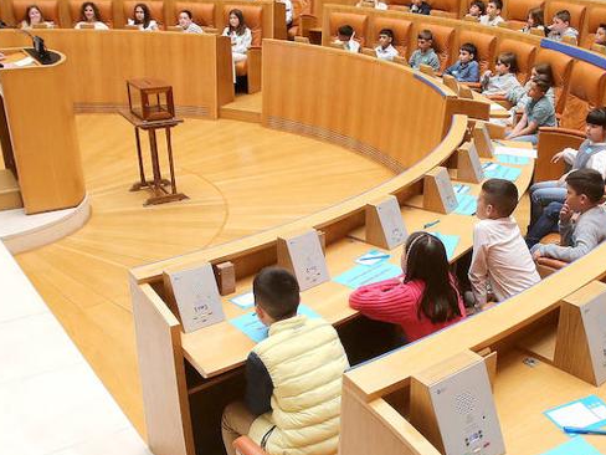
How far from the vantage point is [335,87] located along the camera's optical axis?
284 inches

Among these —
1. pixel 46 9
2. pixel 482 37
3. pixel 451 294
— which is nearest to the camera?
pixel 451 294

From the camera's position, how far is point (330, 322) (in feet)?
8.39

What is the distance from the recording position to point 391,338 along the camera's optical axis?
9.47 feet

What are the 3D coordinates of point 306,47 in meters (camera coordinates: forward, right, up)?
(7.57, 0.09, 1.86)

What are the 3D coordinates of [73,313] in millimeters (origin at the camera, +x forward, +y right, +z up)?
(4403, -1303, -518)

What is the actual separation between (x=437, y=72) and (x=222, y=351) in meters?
5.52

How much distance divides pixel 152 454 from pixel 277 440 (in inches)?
37.6

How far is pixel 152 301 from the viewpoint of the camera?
2493 millimetres

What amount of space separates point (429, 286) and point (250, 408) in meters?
0.74

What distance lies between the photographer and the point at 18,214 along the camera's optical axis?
5364mm

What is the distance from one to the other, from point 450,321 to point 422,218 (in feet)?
4.01

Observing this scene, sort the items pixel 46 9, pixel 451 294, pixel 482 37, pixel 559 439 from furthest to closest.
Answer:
pixel 46 9, pixel 482 37, pixel 451 294, pixel 559 439

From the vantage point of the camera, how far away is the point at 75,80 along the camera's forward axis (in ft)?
27.3

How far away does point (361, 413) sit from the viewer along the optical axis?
1.54m

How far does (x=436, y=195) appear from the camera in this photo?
365 cm

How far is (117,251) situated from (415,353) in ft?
12.6

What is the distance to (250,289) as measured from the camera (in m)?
2.80

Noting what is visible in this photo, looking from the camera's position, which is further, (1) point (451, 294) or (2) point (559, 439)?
(1) point (451, 294)

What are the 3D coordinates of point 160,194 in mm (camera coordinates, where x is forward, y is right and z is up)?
(6064, -1110, 255)

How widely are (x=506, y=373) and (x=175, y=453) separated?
4.51 ft

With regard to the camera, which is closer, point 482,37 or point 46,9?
point 482,37
